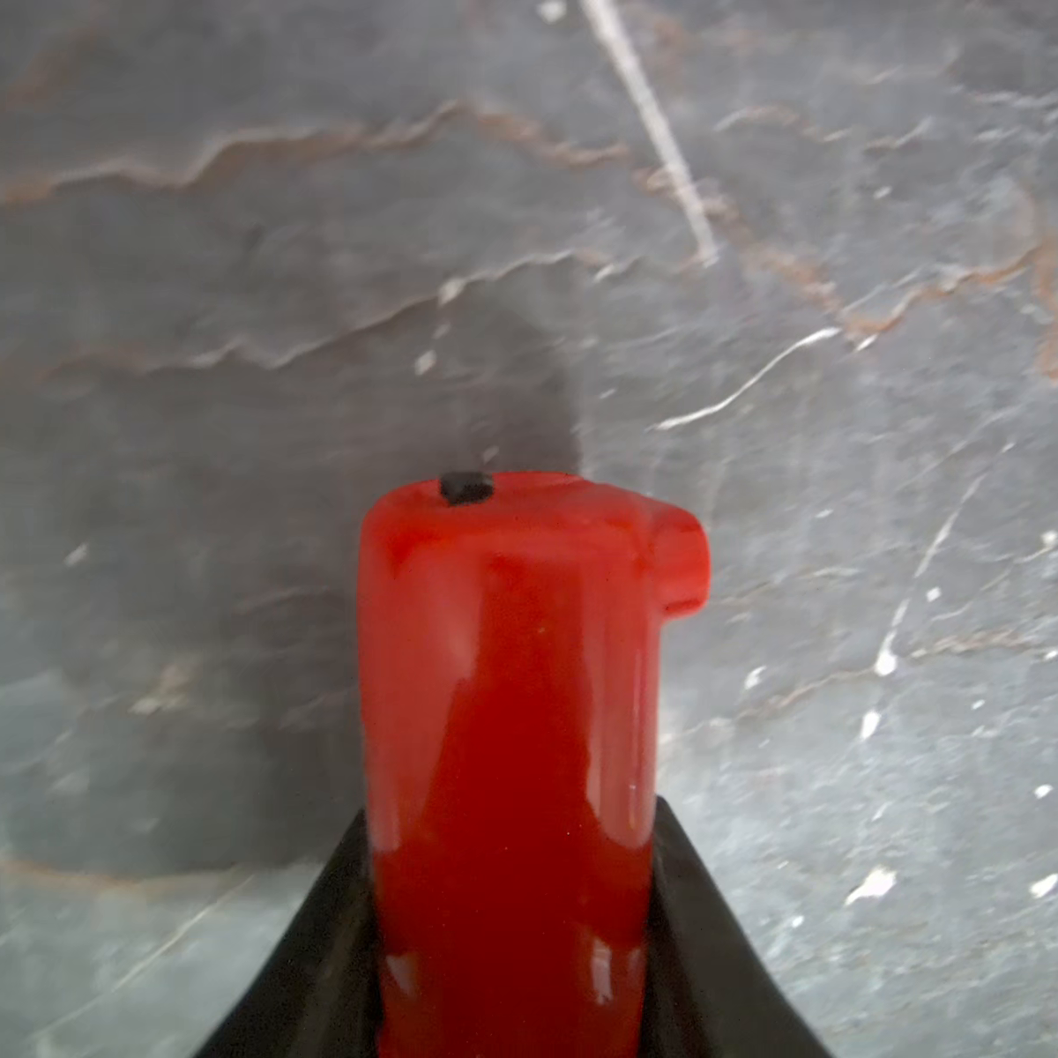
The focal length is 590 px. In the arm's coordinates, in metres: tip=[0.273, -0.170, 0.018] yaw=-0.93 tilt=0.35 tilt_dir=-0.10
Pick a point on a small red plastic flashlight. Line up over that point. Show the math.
Small red plastic flashlight: at (510, 659)
Where the gripper would land: (513, 839)
Offset right in the image ≈ -0.006 m
Offset up in the image ≈ 0.042 m
Image right, in the arm's axes = (cos(yaw), sin(yaw)) = (cos(-0.93), sin(-0.93)) = (0.598, -0.802)
Image up, in the arm's axes = (-sin(yaw), cos(yaw)) = (0.802, 0.598)
Move = offset right × image right + offset up × image up = -0.006 × (0.598, -0.802) + 0.042 × (0.802, 0.598) = (0.030, 0.030) m
New position = tip + move = (0.273, -0.170) + (0.030, 0.030) = (0.303, -0.140) m
Length of the move = √(0.030² + 0.030²) = 0.042 m
Lined up before the move (within 0.02 m)? 0.042 ≥ 0.02, so no
